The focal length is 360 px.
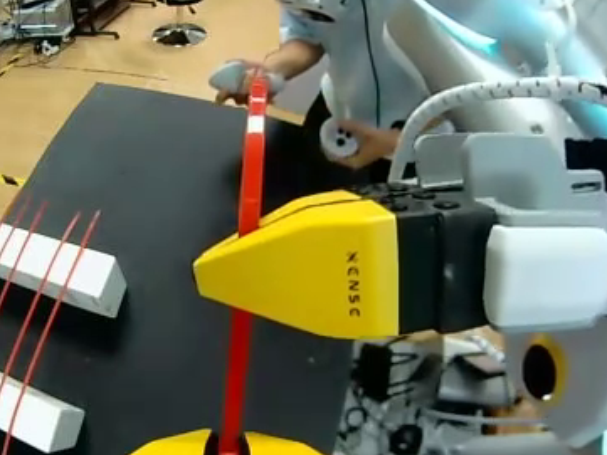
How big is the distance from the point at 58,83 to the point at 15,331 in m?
1.953

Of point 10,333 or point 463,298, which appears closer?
point 463,298

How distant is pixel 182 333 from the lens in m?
0.510

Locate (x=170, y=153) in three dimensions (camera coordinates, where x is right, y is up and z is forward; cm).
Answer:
(-26.0, 15.5, 67.2)

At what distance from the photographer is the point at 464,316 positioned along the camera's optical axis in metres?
0.069

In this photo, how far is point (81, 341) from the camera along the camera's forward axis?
450 millimetres

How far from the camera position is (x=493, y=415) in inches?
50.28

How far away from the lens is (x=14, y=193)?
50.13 inches

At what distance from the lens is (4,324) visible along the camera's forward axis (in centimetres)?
41.0

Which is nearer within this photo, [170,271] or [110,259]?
[110,259]

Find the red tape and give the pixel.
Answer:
[237,319]

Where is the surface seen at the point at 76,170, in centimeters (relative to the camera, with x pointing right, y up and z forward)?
(-43.5, 12.9, 59.3)

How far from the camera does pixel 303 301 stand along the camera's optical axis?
7.5 cm

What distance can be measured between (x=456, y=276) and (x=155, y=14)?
301.4 centimetres

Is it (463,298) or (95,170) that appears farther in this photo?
(95,170)

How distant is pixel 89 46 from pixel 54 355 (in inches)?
93.17

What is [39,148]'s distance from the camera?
1.428m

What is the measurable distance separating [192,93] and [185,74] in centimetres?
19.5
